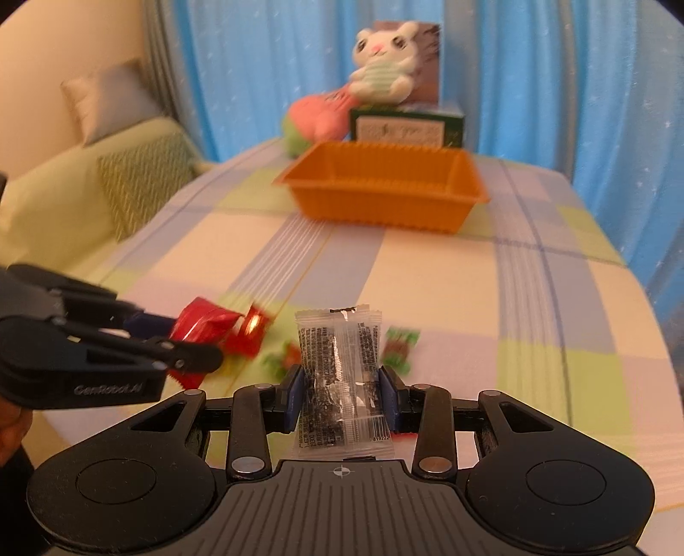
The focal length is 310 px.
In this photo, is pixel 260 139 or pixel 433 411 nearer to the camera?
pixel 433 411

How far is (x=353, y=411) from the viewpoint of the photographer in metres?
0.13

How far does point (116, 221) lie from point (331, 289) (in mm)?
1216

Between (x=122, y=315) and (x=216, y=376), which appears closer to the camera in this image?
(x=122, y=315)

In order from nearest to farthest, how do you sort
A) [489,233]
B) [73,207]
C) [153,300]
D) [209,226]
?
[153,300], [489,233], [209,226], [73,207]

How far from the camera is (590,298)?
29.8 cm

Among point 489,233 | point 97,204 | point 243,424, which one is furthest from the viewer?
point 97,204

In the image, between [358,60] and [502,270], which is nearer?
[502,270]

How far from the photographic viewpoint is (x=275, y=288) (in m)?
0.34

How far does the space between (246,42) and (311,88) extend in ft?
1.25

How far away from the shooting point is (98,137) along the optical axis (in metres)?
0.95

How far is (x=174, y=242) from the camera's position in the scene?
1.419ft

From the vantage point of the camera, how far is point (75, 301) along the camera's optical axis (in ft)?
0.46

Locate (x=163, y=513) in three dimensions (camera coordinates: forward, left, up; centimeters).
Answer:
(3.9, 3.0, -3.7)

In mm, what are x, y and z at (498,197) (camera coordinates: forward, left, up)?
(483, -269, 168)

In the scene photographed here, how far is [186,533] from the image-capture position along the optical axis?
0.118 feet

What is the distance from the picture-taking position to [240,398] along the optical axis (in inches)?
3.43

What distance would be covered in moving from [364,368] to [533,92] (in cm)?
84.8

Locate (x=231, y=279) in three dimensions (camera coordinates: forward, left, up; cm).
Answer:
(36.0, 12.8, 1.9)

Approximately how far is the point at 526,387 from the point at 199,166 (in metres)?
1.44

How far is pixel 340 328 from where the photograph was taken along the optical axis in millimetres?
150

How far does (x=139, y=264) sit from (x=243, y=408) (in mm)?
422

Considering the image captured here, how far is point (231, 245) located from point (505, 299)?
34.6 cm
